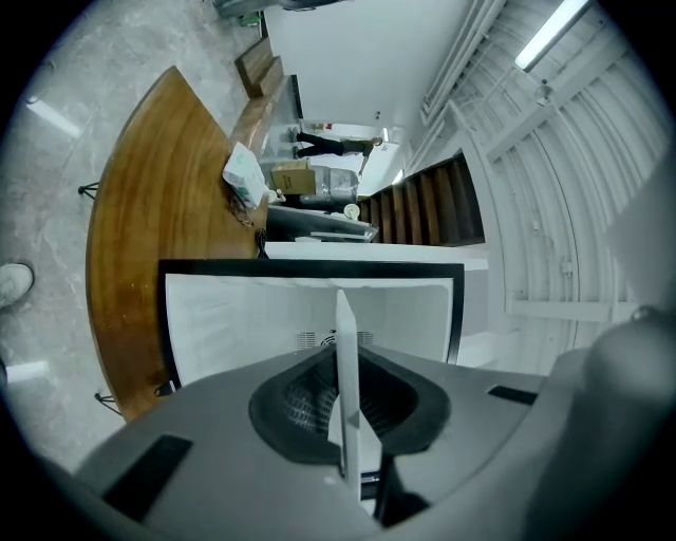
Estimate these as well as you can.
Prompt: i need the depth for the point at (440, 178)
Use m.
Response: 1.947 m

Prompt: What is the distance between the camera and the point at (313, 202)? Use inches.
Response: 85.9 in

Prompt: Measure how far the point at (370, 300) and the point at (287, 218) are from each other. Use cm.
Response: 119.6 cm

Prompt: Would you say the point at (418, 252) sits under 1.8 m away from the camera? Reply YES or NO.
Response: YES

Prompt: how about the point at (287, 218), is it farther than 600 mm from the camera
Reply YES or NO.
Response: YES

